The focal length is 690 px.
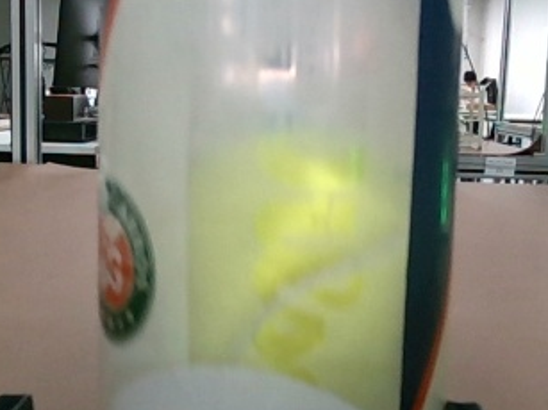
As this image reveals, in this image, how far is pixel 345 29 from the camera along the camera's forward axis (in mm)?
106

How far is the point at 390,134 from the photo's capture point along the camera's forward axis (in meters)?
0.112

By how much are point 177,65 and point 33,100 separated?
3.794 ft

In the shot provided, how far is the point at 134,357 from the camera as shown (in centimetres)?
12.3

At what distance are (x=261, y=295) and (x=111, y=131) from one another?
0.039 metres

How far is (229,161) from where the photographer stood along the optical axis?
0.109 m

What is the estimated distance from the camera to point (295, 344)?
0.114 m

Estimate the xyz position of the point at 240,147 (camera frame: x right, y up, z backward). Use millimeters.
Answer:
(-5, 9, -109)

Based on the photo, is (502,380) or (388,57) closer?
(388,57)

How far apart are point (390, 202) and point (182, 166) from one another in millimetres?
34

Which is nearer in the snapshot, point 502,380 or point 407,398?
point 407,398

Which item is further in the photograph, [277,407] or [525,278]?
[525,278]

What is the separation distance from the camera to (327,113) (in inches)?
4.25

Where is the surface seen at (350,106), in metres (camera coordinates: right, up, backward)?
(0.012, 0.016, -0.109)

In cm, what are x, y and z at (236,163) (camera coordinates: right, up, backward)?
(-0.6, 0.7, -10.9)

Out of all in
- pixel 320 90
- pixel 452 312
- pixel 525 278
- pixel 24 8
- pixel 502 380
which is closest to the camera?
pixel 320 90

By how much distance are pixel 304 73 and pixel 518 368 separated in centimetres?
33.8

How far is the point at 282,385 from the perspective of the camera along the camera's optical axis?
0.114 metres

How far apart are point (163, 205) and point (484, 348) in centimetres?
35.5

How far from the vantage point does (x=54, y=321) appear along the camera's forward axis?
1.471 ft

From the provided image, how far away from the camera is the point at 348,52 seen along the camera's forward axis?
107 millimetres

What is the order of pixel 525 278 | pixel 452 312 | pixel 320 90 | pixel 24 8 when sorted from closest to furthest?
pixel 320 90 < pixel 452 312 < pixel 525 278 < pixel 24 8
